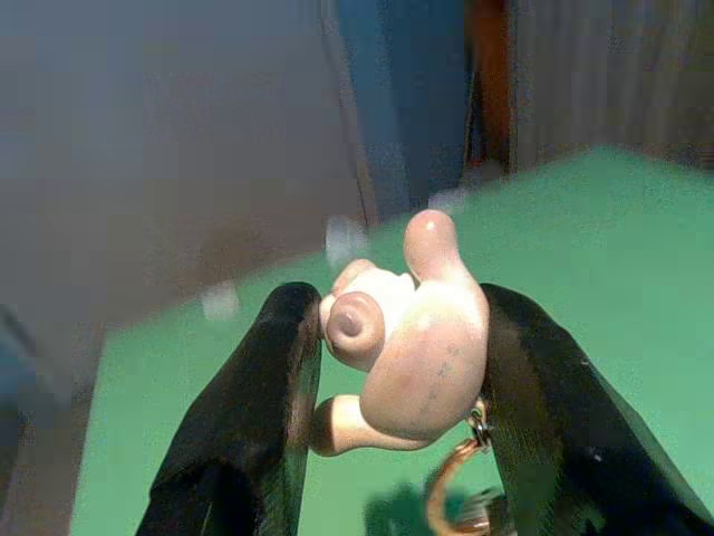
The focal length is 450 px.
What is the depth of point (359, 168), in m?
1.053
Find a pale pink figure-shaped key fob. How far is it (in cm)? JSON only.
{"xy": [417, 340], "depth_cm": 7.7}
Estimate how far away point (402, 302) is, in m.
0.084
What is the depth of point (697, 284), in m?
0.326
